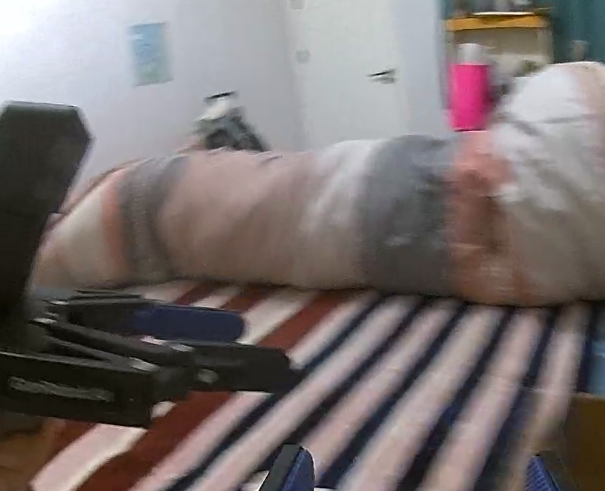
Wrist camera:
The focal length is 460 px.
1. Checking: how far is point (465, 323) from my camera right now?
1) 0.293 meters 2) 0.618 meters 3) 0.426 meters 4) 0.898 meters
2
2. Nearer to camera: point (164, 273), or point (510, 426)?
1) point (164, 273) 2) point (510, 426)
2
3. How far is point (531, 411) from where the picture was taken?
1) 0.772 meters 2) 0.413 meters
2
4. As seen in the photo, which lies farther from the camera: point (184, 375) or point (394, 39)?
1) point (394, 39) 2) point (184, 375)
1
